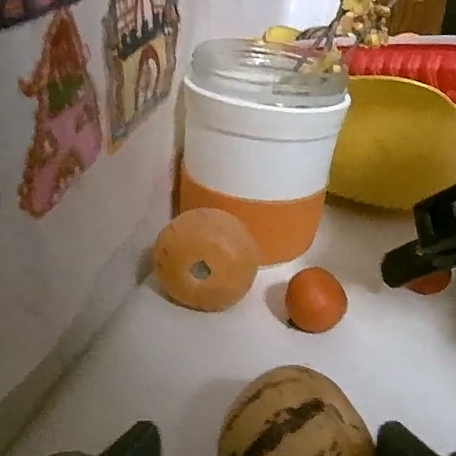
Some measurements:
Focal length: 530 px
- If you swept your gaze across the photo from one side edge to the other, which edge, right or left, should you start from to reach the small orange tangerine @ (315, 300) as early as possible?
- Right.
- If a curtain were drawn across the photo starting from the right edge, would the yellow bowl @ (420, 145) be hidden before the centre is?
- Yes.
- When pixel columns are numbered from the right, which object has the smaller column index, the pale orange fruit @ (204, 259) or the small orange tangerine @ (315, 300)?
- The small orange tangerine.
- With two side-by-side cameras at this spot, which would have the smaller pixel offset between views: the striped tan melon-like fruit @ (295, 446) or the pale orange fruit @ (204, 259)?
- The pale orange fruit.
